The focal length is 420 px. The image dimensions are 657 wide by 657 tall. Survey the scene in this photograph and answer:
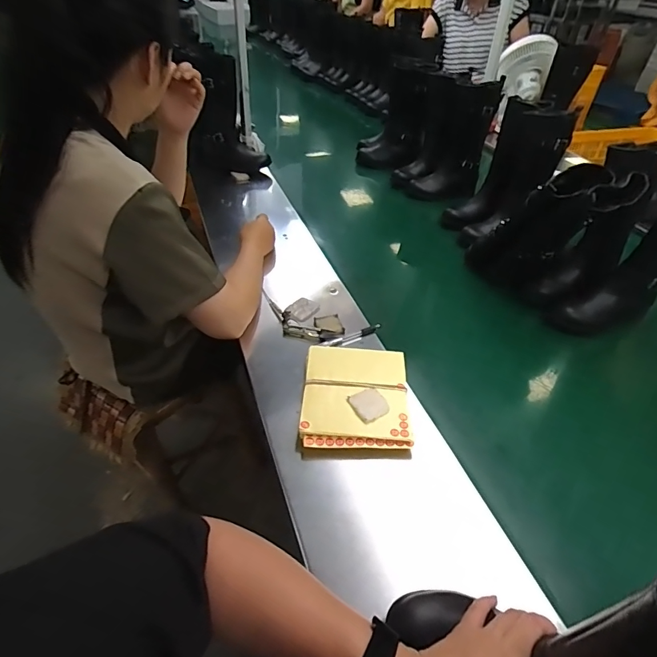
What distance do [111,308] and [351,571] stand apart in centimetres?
53.0

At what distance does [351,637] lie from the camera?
1.072 ft

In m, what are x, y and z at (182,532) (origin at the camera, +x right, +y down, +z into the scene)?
(-0.123, 0.173, 0.353)

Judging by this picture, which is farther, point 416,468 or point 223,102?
point 223,102

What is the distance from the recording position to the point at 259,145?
1.418 meters

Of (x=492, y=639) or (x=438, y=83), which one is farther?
(x=438, y=83)

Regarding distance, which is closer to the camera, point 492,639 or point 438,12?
point 492,639

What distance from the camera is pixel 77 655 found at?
0.951 feet

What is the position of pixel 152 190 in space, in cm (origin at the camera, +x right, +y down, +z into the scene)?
(-26.5, -20.6, 62.6)

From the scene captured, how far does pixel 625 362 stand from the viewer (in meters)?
1.297

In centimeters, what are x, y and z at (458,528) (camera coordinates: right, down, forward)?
(17.3, 26.8, 55.7)

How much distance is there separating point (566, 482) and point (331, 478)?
0.332 metres

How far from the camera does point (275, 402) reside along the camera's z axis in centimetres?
65.2

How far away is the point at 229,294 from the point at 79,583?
49.7 cm

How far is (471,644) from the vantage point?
0.342 meters

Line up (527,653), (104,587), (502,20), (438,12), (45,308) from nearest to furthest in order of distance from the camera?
(104,587) < (527,653) < (45,308) < (502,20) < (438,12)

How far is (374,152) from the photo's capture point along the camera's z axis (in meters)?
1.397

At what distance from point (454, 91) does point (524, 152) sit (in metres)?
0.321

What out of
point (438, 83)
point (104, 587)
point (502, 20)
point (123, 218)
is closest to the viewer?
point (104, 587)

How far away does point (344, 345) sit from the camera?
75.2 centimetres

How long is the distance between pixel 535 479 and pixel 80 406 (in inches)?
39.31

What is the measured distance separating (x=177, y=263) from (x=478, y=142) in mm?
934

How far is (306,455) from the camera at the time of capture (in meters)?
0.598
